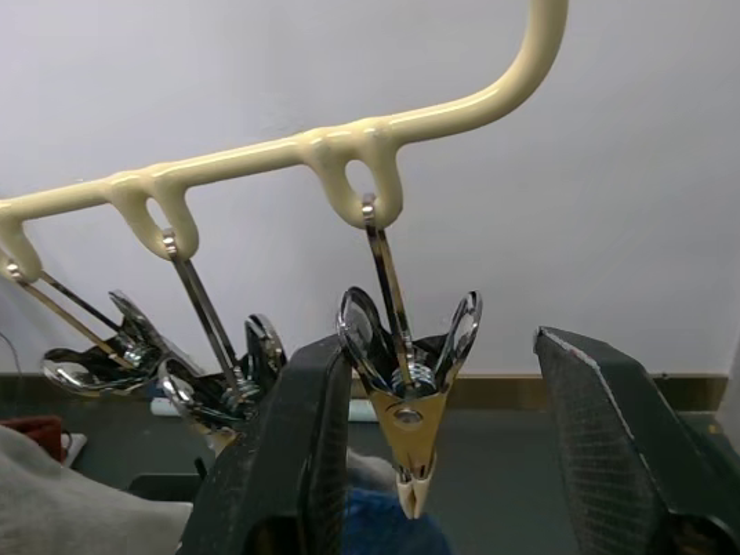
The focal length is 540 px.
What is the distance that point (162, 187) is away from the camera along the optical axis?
150 millimetres

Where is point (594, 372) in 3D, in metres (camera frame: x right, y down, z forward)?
(0.033, 0.014, 0.077)

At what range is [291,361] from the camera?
0.288 feet

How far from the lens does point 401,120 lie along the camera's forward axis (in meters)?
0.128

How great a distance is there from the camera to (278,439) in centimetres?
7.0

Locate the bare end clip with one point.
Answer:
[406, 376]

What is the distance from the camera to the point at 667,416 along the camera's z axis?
0.225 feet

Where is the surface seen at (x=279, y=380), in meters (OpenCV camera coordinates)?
(-0.014, 0.016, 0.082)

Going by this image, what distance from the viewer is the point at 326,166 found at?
13.6 cm

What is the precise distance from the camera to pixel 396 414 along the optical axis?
132 millimetres

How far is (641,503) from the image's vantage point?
0.202 ft
